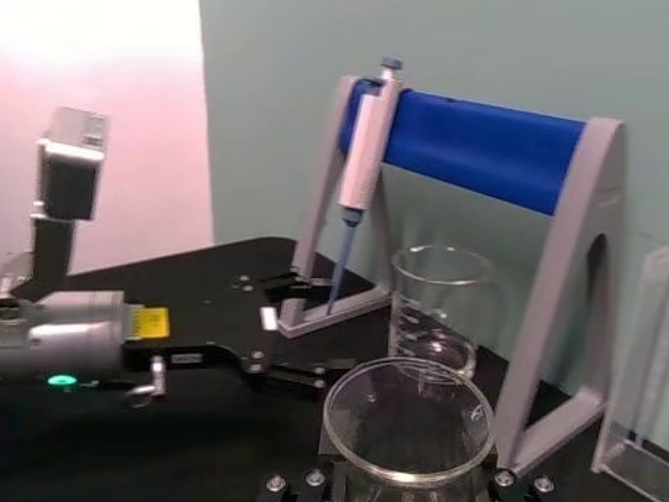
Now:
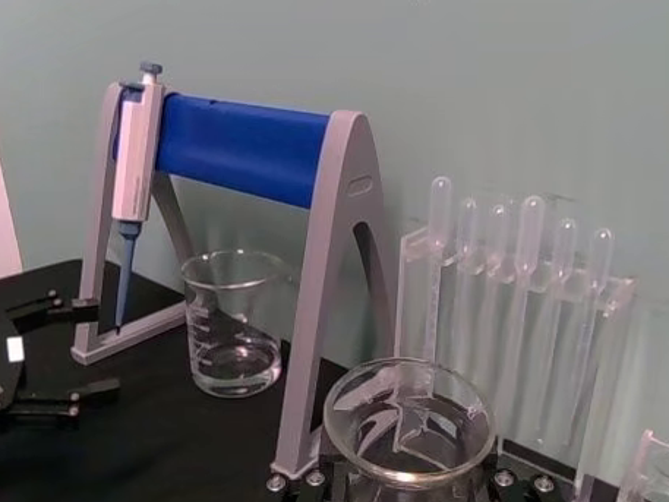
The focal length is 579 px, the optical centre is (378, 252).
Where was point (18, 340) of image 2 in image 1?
[270, 310]
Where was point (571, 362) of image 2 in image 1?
out of view
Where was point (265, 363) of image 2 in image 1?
[459, 362]
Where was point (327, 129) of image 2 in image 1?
[582, 135]
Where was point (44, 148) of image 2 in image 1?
[251, 131]
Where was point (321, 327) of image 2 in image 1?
[549, 336]
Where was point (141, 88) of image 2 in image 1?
[381, 83]
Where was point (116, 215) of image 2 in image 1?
[343, 202]
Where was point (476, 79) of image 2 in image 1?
out of view
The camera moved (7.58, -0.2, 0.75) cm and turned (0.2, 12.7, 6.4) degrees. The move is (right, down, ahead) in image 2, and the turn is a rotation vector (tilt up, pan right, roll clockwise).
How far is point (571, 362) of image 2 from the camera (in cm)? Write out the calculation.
Same point in image 1: out of view, so can't triangulate
Depth by eye ≈ 43.8 cm
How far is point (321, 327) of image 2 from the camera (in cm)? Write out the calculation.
Same point in image 1: (549, 336)
Lens distortion: small
Corrected for the turn = (549, 336) rotated by (-0.2, -12.7, -6.4) degrees = (424, 323)
Shift in x = 424 − 321 = 103 px
Pixels from centre = 424 − 378 = 46 px
Depth = (focal length × move right − pixels from centre × move ahead) / shift = (579 × 7.58 − 46 × 0.75) / 103 = (4388.82 − 34.5) / 103 = 4354.32 / 103 = 42.3 cm
